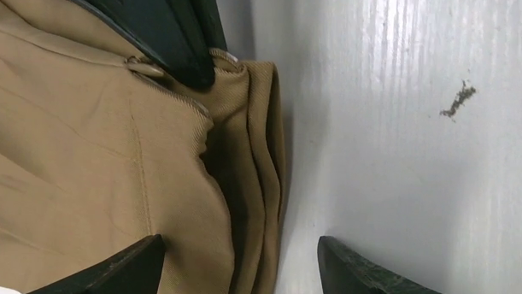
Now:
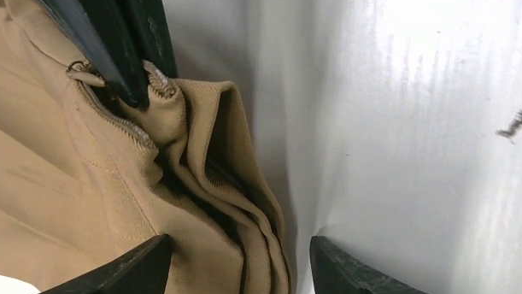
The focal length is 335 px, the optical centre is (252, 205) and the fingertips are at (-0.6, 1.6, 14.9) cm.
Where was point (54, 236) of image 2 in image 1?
[36, 242]
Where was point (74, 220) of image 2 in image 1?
[54, 225]
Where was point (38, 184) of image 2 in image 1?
[21, 193]
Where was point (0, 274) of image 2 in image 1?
out of view
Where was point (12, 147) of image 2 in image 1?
out of view
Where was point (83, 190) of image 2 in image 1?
[59, 195]
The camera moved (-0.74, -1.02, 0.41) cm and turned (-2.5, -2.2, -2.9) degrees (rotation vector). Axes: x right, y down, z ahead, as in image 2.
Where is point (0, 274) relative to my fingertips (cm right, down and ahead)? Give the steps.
Match in image 1: out of view, so can't triangulate
Estimated depth ~ 27.9 cm
Right of the camera ~ -21.3 cm
Down from the camera ~ 5.8 cm
From the fingertips = (right, down, depth) - fingertips = (-21.3, 5.8, 27.9) - (-0.6, 1.6, 14.9) = (-20.7, 4.2, 13.0) cm
Would closing now pinch that exact spot? no
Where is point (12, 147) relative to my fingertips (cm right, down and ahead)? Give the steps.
Match in image 1: out of view, so can't triangulate
Estimated depth ~ 22.8 cm
Right of the camera ~ -16.6 cm
Down from the camera ~ -4.0 cm
From the fingertips = (right, down, depth) - fingertips = (-16.6, -4.0, 22.8) - (-0.6, 1.6, 14.9) = (-16.0, -5.6, 7.9) cm
Would closing now pinch that exact spot? no
